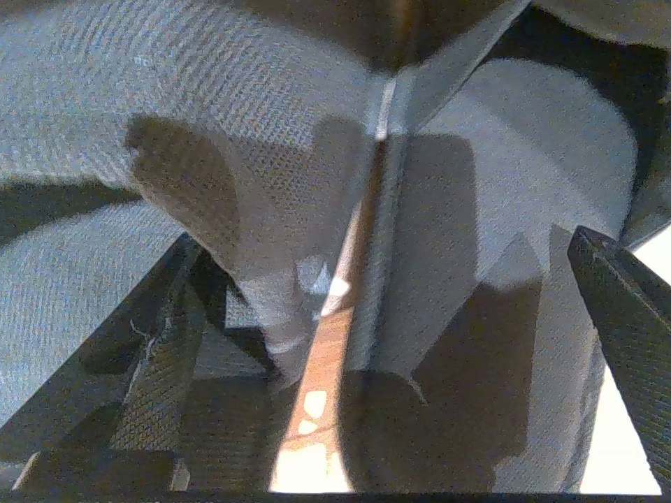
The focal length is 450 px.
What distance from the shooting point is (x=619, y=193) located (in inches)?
5.87

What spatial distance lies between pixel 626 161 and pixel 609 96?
2.3 cm

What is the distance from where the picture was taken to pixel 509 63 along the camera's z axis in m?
0.143

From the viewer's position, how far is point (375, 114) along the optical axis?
13.8cm

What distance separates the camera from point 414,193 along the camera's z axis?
13.8cm

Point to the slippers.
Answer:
(251,140)

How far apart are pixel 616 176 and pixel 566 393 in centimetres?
7.6

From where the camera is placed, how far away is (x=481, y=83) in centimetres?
14.1

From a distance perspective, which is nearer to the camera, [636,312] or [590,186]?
[636,312]

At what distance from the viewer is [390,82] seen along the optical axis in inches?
5.50

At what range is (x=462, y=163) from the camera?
13.9 cm

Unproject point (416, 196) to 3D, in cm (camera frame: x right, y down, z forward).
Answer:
(2.5, -1.7, 13.8)

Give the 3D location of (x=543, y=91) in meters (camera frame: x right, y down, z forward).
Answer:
(0.069, -0.053, 0.144)

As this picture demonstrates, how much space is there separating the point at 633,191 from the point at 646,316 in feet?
0.294

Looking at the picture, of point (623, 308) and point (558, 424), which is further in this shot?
point (558, 424)

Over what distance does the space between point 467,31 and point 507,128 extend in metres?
0.032

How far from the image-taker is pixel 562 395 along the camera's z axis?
13.6 centimetres
